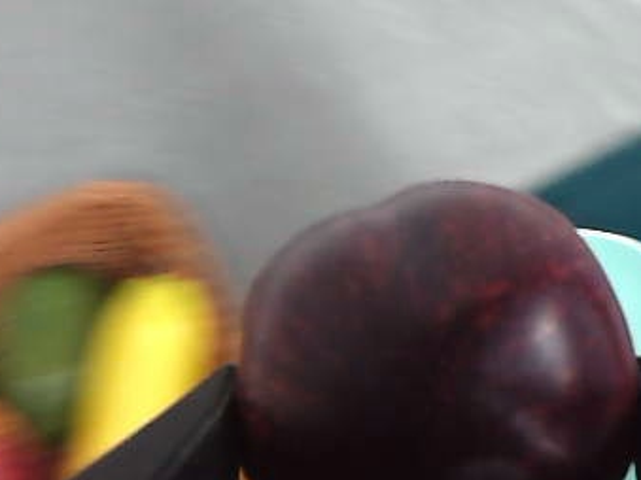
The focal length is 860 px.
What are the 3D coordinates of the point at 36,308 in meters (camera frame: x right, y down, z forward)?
(-0.120, 0.029, 0.393)

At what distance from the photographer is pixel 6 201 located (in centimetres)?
48.9

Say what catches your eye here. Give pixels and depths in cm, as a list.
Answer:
- green fruit (46, 341): 39.1 cm
- plum (437, 377): 9.9 cm

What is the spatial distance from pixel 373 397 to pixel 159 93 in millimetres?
433

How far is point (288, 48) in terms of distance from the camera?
516mm

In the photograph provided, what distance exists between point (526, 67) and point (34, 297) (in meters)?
0.294

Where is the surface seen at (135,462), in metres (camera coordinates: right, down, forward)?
(-0.020, 0.024, 0.099)

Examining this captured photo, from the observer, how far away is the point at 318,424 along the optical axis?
4.09 inches

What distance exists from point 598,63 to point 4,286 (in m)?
0.342

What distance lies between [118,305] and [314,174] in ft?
0.456

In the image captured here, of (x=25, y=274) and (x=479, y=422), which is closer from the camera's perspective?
(x=479, y=422)

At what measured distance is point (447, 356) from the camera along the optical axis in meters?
0.099

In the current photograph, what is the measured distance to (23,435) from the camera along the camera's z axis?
391 mm

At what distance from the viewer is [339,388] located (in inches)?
4.04

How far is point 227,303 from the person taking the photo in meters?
0.455

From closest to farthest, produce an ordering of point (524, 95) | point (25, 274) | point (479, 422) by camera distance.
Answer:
point (479, 422) → point (25, 274) → point (524, 95)

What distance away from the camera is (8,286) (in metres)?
0.411

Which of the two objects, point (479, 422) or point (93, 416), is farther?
point (93, 416)
